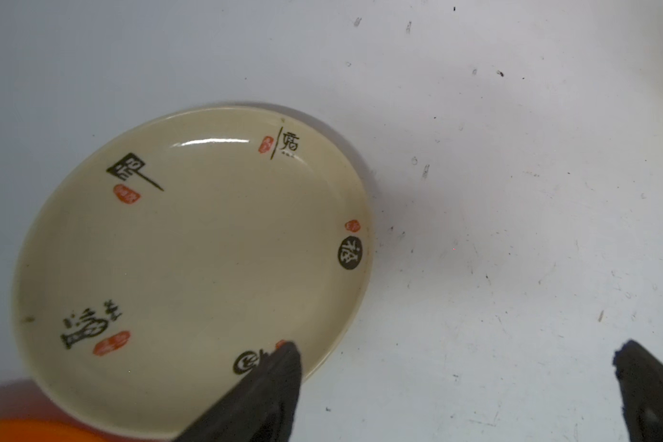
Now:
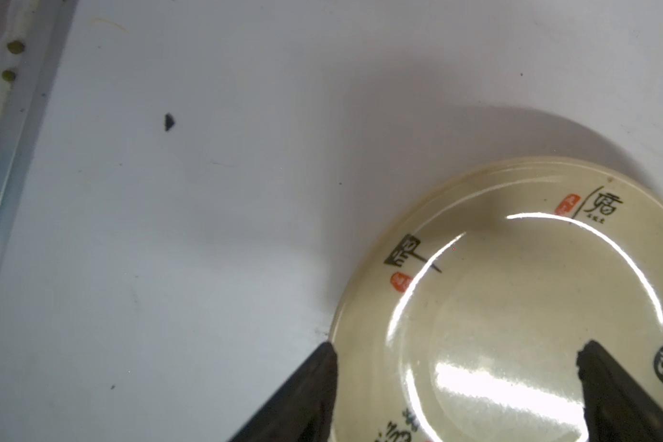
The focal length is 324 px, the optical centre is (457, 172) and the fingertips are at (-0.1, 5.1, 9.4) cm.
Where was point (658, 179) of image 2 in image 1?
[346, 137]
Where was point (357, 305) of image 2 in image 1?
[74, 201]
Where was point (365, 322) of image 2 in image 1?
[80, 217]
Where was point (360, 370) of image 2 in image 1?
[66, 254]
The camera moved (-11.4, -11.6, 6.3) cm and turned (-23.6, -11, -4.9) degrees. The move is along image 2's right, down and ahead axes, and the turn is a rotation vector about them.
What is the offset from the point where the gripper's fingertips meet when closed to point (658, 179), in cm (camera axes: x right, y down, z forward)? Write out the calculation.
Same point in image 1: (346, 137)
Lens distortion: small
Without the rotation = (346, 137) rotated by (23.6, 11, 4.9) degrees = (412, -16)
Disparity in x = 412 - 658 = -246 px
Pixels from centre = 412 - 457 = -45 px
Depth = (focal length × move right - pixels from centre × move ahead) / disparity = (324 × (-11.4) - (-45) × 6.3) / (-246) = (-3693.6 - (-283.5)) / (-246) = -3410.1 / (-246) = 13.9 cm
Right of the camera = (x - centre x) × depth / focal length = (658 - 457) × 13.9 / 324 = 8.6 cm
Down from the camera = (y - centre y) × depth / focal length = (179 - 172) × 13.9 / 324 = 0.3 cm
From the fingertips = (right, down, depth) - fingertips = (8.6, 0.3, 13.9) - (-0.1, 5.1, 9.4) = (8.7, -4.8, 4.5) cm
Between the fingers? no
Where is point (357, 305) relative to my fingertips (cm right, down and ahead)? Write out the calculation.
Same point in image 1: (74, 201)
Lens distortion: small
Without the rotation = (74, 201) rotated by (23.6, 11, 4.9) degrees = (183, 43)
Disparity in y = 43 - 305 = -262 px
Pixels from centre = 43 - 172 = -129 px
Depth = (focal length × move down - pixels from centre × move ahead) / disparity = (324 × (-11.6) - (-129) × 6.3) / (-262) = (-3758.4 - (-812.7)) / (-262) = -2945.7 / (-262) = 11.2 cm
Right of the camera ≈ -3.5 cm
Down from the camera ≈ 4.3 cm
From the fingertips = (right, down, depth) - fingertips = (-3.5, 4.3, 11.2) - (-0.1, 5.1, 9.4) = (-3.4, -0.8, 1.8) cm
Between the fingers? no
